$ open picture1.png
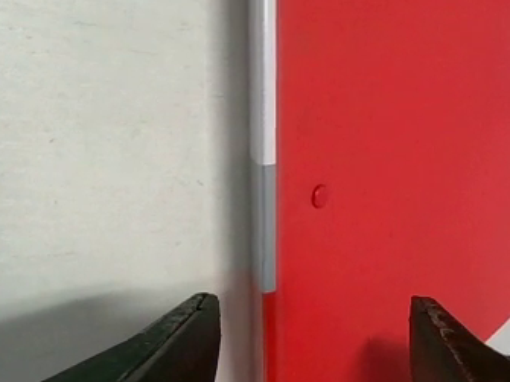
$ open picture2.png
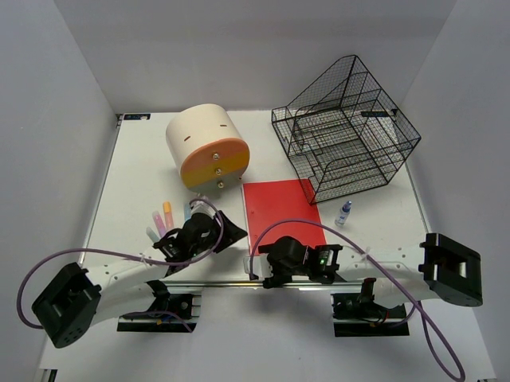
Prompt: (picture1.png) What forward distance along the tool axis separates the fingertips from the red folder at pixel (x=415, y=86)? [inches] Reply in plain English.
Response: Around 4.5 inches to go.

